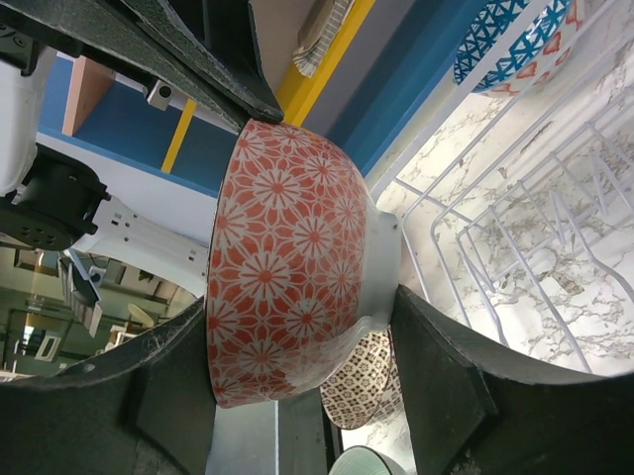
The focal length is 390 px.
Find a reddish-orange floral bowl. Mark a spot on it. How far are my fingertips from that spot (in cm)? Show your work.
Where the fingertips would meet: pixel (310, 292), depth ≈ 14.9 cm
Reddish-orange floral bowl: pixel (304, 256), depth ≈ 11.1 cm
Forward = object depth − fingertip depth = 11.1 − 14.9 = -3.8 cm
Right of the fingertips ≈ -0.1 cm
Down from the fingertips ≈ -1.5 cm
Straight-line distance = √(forward² + right² + down²) = √((-3.8)² + (-0.1)² + (-1.5)²) = 4.1 cm
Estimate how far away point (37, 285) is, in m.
3.889
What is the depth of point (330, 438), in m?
0.464
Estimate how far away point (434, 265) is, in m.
0.405
